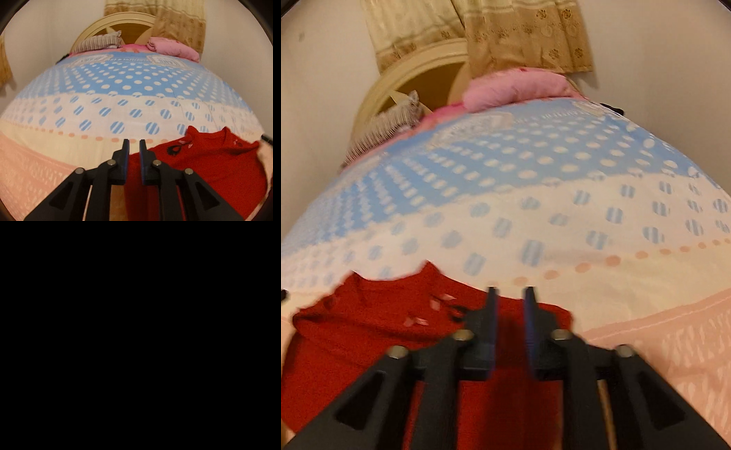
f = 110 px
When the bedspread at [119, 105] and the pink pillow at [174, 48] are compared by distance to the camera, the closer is the bedspread.
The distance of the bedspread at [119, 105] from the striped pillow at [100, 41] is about 1169mm.
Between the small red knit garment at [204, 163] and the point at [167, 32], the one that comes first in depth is the small red knit garment at [204, 163].
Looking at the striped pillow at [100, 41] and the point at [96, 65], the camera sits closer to the point at [96, 65].
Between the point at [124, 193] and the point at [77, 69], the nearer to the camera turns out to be the point at [124, 193].
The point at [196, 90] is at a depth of 372mm.
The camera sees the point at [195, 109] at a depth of 274mm.
